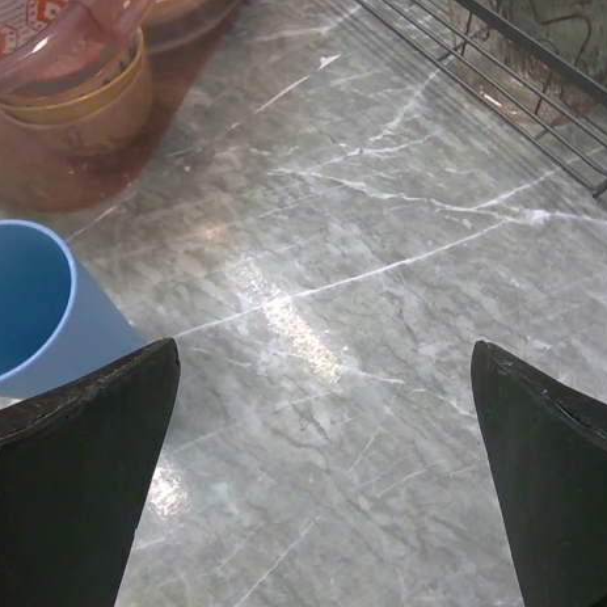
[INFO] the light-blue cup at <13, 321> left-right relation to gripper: left
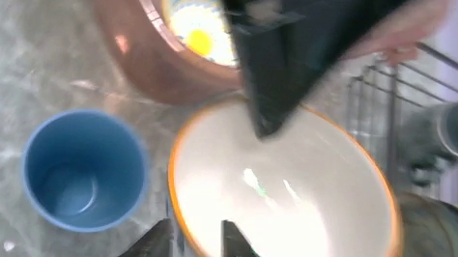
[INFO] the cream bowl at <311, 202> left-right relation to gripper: right
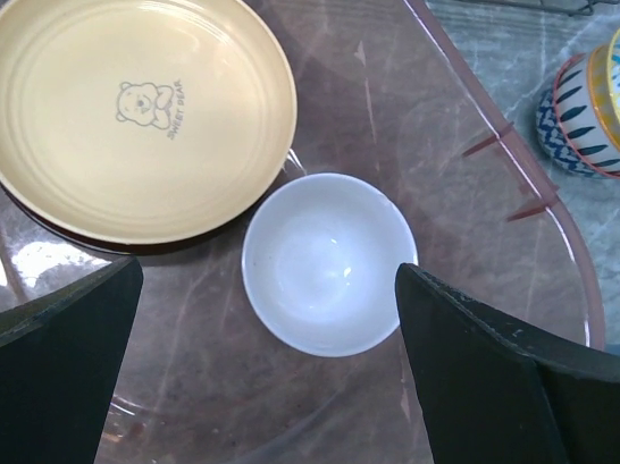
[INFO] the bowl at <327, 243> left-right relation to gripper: right
